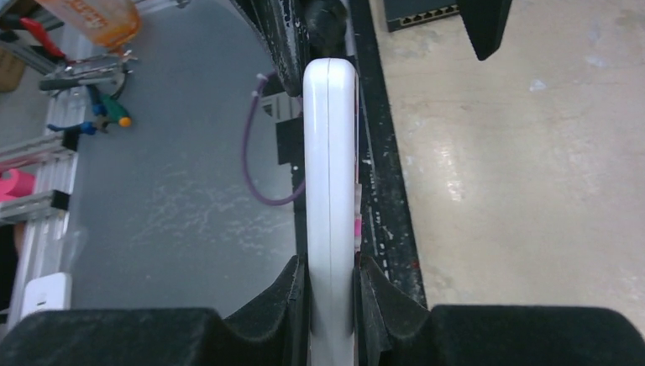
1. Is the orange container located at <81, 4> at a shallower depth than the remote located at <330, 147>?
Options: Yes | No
No
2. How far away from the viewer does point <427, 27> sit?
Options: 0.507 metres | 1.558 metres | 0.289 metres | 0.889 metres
0.507 metres
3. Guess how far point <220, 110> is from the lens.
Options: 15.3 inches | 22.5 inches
22.5 inches
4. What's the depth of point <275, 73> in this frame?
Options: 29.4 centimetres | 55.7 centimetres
55.7 centimetres
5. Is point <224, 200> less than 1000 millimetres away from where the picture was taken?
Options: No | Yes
Yes
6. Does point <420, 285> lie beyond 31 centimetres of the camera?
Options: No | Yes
Yes
